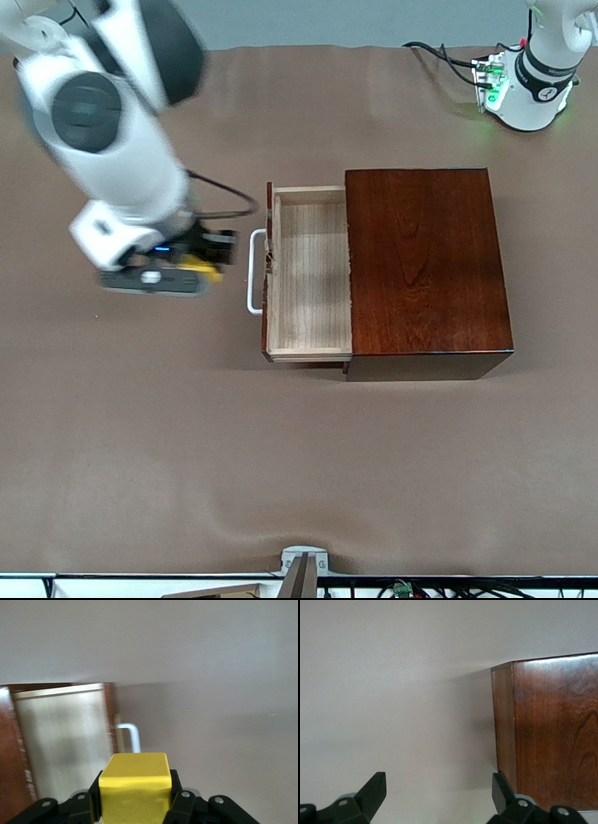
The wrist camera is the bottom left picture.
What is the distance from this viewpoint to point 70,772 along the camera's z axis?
32.5 cm

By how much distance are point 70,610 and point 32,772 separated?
38.4 cm

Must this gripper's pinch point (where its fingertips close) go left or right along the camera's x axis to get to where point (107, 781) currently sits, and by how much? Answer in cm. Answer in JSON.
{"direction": "left", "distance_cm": 1.8}

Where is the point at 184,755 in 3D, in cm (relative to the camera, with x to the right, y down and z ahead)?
(9.4, 11.8, 49.5)

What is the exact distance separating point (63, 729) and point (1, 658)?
1.132 ft

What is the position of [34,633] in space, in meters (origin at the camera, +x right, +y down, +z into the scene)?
(-0.299, -0.204, 0.460)

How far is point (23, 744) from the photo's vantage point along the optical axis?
0.922ft

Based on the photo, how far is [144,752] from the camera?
0.50 m

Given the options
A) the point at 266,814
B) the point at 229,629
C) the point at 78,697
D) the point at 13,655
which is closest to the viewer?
the point at 78,697

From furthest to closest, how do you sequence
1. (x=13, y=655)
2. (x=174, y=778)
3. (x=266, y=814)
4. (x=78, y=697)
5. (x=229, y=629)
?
(x=266, y=814) → (x=13, y=655) → (x=229, y=629) → (x=78, y=697) → (x=174, y=778)

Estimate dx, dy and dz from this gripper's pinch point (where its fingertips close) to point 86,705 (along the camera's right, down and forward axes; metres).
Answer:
(-0.099, -0.072, 0.143)

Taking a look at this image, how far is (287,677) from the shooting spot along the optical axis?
1.447 feet

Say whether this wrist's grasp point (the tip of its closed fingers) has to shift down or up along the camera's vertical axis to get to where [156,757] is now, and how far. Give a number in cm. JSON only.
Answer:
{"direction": "up", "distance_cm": 2.2}

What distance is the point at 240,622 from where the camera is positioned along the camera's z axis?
1.399 ft

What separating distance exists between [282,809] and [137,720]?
18.78 inches

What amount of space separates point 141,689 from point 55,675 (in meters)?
0.23

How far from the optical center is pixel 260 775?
0.49 m

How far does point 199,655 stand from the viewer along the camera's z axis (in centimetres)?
44.6

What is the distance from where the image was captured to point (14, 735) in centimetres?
26.9

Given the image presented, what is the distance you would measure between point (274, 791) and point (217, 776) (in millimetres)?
163

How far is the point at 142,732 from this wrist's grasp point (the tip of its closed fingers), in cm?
32.7

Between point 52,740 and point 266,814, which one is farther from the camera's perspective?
point 266,814

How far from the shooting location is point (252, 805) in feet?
1.66

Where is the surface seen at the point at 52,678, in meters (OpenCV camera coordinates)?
(-0.261, -0.091, 0.478)

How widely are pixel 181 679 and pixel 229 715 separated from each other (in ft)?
0.51

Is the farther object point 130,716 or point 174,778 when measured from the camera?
point 130,716

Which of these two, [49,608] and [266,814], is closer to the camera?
[49,608]
